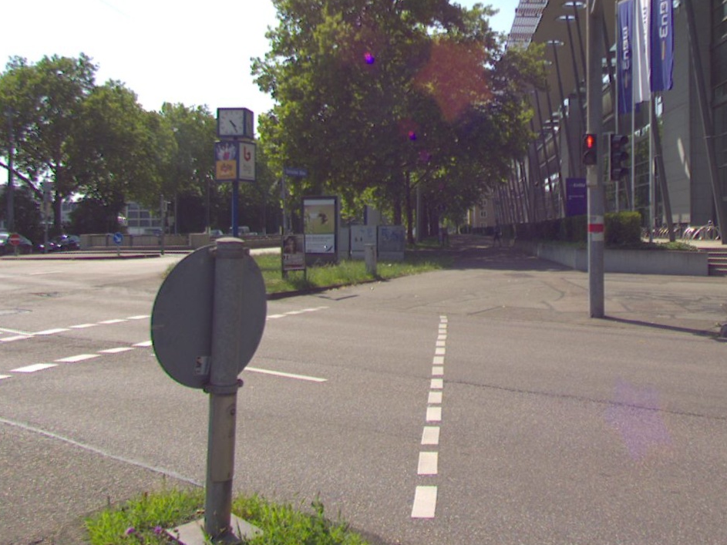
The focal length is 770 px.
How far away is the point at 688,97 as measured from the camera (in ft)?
156

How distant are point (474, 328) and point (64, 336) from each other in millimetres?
5939

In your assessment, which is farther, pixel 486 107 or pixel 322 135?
pixel 486 107

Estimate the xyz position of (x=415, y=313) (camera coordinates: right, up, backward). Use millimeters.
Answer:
(1020, -746, -14740)

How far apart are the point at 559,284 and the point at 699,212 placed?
111 ft

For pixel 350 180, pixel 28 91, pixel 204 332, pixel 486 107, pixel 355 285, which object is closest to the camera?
pixel 204 332

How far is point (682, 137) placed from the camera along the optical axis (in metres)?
48.2

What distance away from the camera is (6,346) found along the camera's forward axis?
10462mm

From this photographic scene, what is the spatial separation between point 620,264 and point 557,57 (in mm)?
50801

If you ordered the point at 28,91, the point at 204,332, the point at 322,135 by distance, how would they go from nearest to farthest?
the point at 204,332, the point at 322,135, the point at 28,91

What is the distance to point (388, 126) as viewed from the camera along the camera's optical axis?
1462 inches

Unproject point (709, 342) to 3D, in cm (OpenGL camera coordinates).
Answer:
(476, -95, -1023)

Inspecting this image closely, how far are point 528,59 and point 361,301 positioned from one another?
2479 cm

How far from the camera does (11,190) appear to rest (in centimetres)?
6745

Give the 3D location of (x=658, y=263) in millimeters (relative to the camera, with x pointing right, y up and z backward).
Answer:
(9018, 246, -22680)

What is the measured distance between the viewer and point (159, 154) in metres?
80.9

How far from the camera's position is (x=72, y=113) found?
7135cm

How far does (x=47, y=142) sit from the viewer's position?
6897cm

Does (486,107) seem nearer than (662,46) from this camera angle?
No

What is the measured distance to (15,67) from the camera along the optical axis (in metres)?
75.0

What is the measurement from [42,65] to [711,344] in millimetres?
75818

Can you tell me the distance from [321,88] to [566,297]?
21469mm

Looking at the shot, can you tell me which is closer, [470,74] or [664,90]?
[664,90]
